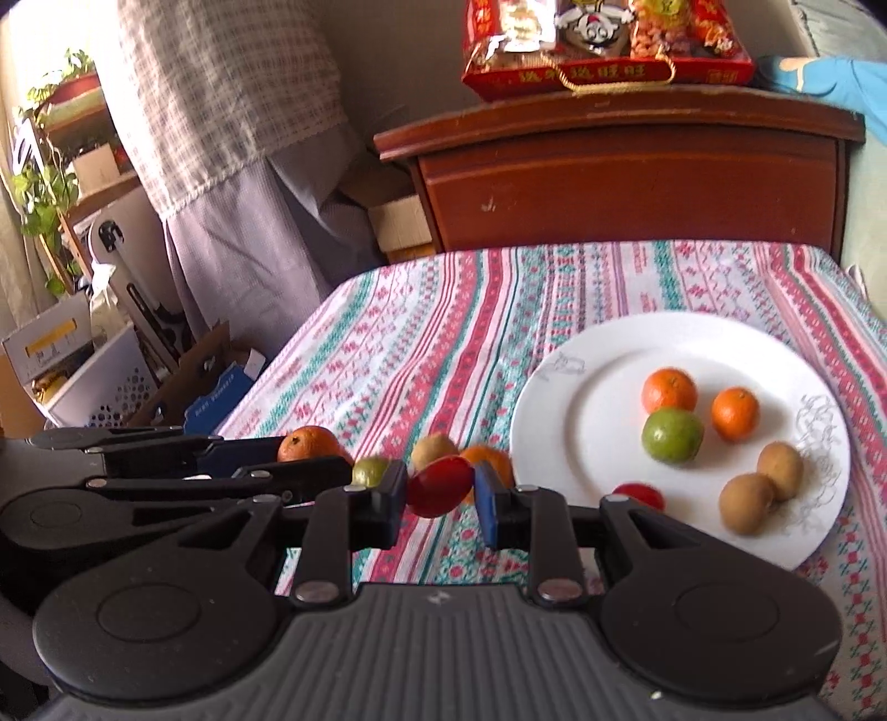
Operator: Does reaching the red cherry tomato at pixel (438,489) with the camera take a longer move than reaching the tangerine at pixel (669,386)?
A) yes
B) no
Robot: B
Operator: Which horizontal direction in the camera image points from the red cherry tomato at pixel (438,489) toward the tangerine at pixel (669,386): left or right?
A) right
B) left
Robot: A
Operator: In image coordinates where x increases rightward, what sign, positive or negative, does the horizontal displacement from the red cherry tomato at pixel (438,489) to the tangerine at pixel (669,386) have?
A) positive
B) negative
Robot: A
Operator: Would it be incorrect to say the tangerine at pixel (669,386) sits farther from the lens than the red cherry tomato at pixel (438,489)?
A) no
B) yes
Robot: A
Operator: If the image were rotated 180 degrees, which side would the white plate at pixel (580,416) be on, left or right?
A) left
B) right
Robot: A
